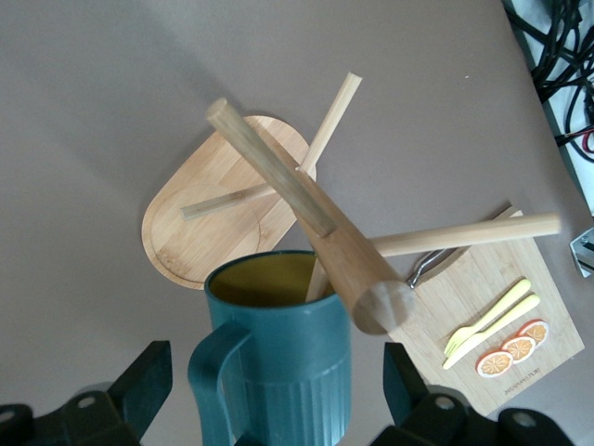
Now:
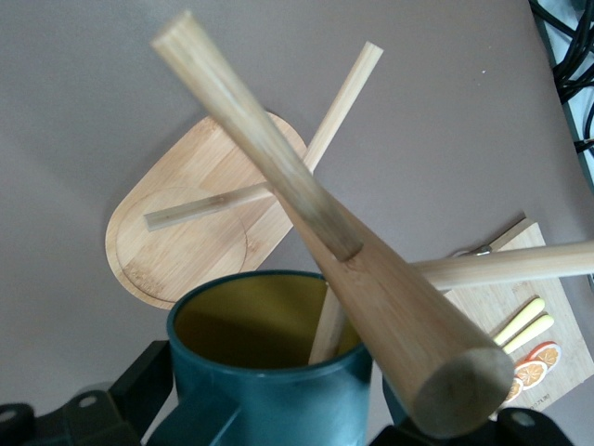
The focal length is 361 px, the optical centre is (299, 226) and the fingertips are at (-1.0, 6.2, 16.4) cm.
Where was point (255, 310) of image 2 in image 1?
[267, 280]
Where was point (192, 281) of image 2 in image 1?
[214, 263]
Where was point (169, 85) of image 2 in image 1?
[192, 98]
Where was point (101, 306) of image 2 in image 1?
[138, 285]
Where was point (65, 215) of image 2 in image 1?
[108, 209]
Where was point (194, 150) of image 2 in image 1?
[214, 152]
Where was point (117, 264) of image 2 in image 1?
[151, 250]
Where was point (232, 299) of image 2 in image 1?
[249, 273]
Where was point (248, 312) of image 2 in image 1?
[261, 281]
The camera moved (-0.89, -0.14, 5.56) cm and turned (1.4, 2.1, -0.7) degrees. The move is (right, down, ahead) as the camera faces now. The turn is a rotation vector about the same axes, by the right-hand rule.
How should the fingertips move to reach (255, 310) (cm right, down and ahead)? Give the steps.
In image 1: (267, 280)
Lens distortion: small
Without the rotation = (267, 280) rotated by (-1.4, -2.1, 0.7) degrees = (253, 289)
Disparity in y = 289 - 310 = -21 px
Pixels from centre = 289 - 226 = 63 px
Depth = (focal length · move down - pixels from centre · move ahead) / disparity = (361 · (-0.14) - 63 · 5.56) / (-21) = (-50.54 - 350.28) / (-21) = -400.82 / (-21) = 19.1 cm
Right of the camera = (x - centre x) · depth / focal length = (255 - 299) · 19.1 / 361 = -2.3 cm
Down from the camera = (y - centre y) · depth / focal length = (310 - 226) · 19.1 / 361 = 4.4 cm
Offset = (right, down, depth) - fingertips = (-2.3, 4.4, 19.1) - (-1.0, 6.2, 16.4) = (-1.3, -1.8, 2.7) cm
Between the fingers? no
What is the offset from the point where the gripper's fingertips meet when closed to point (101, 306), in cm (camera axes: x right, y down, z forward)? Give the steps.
In image 1: (138, 285)
Lens distortion: small
Without the rotation = (138, 285) rotated by (-1.4, -2.1, 0.7) degrees = (120, 293)
Disparity in x = 120 - 101 = 19 px
Pixels from centre = 120 - 299 = -179 px
Depth = (focal length · move right - pixels from centre · move ahead) / disparity = (361 · (-0.89) - (-179) · 5.56) / 19 = (-321.29 - (-995.24)) / 19 = 673.95 / 19 = 35.5 cm
Right of the camera ≈ -19.7 cm
Down from the camera ≈ 7.9 cm
Offset = (right, down, depth) - fingertips = (-19.7, 7.9, 35.5) - (-1.0, 6.2, 16.4) = (-18.7, 1.7, 19.1) cm
Between the fingers? no
